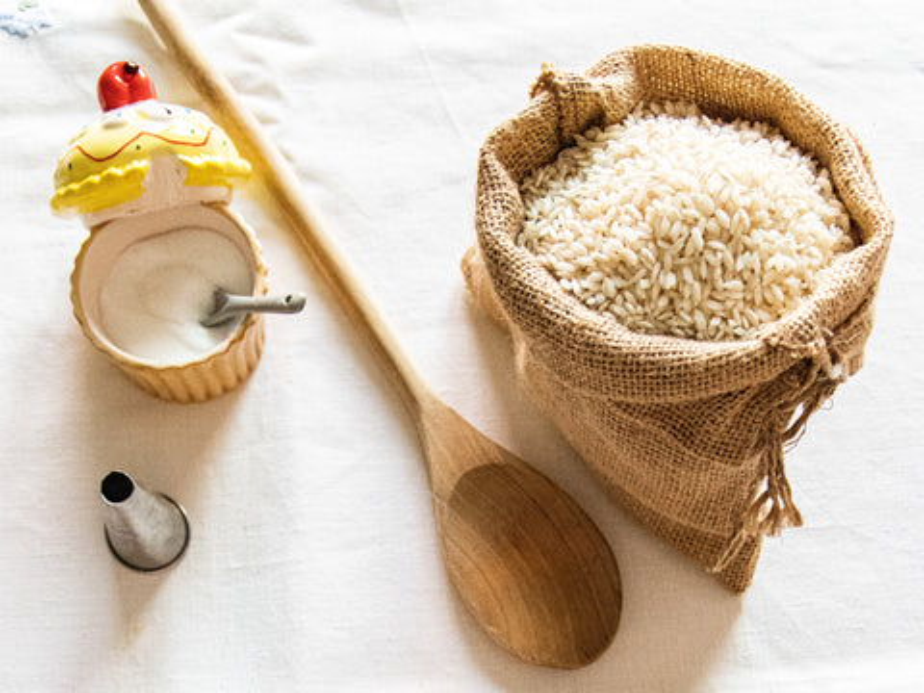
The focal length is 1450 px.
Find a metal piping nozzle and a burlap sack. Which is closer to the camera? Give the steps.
Metal piping nozzle: pixel (141, 524), depth ≈ 53.7 cm
Burlap sack: pixel (674, 385), depth ≈ 47.5 cm
Compare the depths: 47.5 < 53.7
Closer: burlap sack
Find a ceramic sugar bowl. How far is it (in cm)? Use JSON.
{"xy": [160, 243], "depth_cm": 57.8}
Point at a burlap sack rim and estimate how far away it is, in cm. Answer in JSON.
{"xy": [653, 349], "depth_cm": 47.6}
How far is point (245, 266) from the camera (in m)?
0.58
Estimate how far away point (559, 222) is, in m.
0.52
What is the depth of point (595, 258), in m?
0.50
